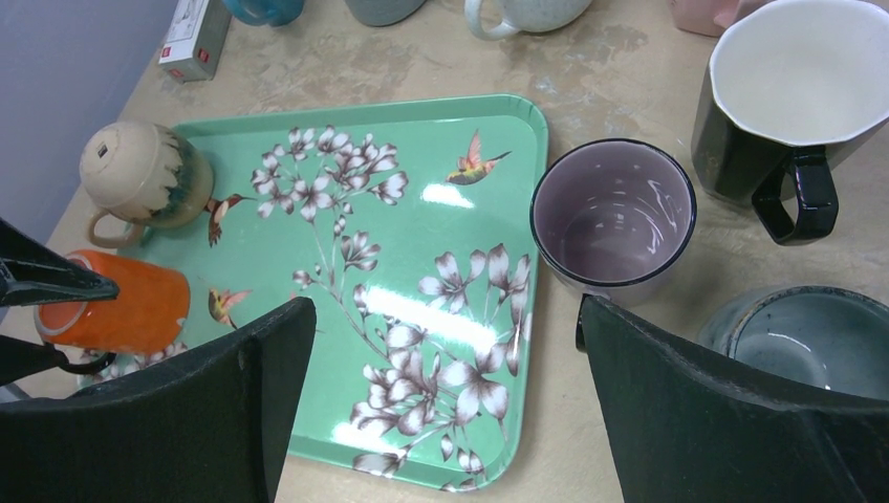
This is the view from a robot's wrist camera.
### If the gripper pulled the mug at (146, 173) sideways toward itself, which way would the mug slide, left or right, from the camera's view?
right

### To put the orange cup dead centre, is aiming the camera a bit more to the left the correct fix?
yes

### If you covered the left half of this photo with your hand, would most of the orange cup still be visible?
no

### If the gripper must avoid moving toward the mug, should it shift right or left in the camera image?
right

